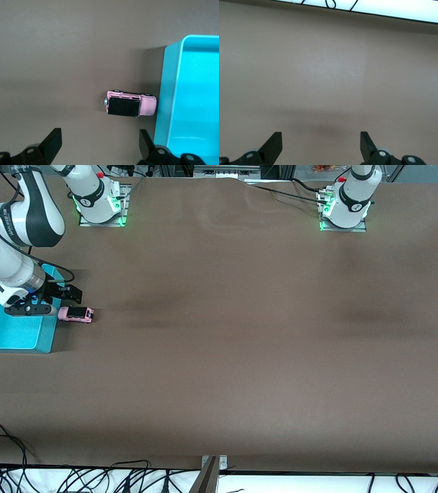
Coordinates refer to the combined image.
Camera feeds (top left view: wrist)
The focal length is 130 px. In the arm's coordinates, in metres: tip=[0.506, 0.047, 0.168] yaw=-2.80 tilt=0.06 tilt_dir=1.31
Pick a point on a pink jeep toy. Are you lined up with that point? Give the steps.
Pink jeep toy: pixel (130, 105)
Spot straight below the gripper: (106, 101)
Gap right in the picture ≈ 0.049 m
Gap up in the picture ≈ -0.006 m
Picture right, in the arm's axes = (cos(yaw), sin(yaw)) = (cos(-2.80), sin(-2.80)) = (-0.942, -0.335)
Picture up, in the arm's axes = (-sin(yaw), cos(yaw)) = (0.335, -0.942)
Move = gap right · picture right + gap up · picture up = 0.049 · (-0.942, -0.335) + (-0.006) · (0.335, -0.942) = (-0.048, -0.011) m
Target = tip + move = (0.506, 0.047) + (-0.048, -0.011) = (0.458, 0.036) m
Distance to move = √((-0.048)² + (-0.011)²) = 0.049 m
Lined up (within 0.02 m)? 0.049 ≥ 0.02, so no
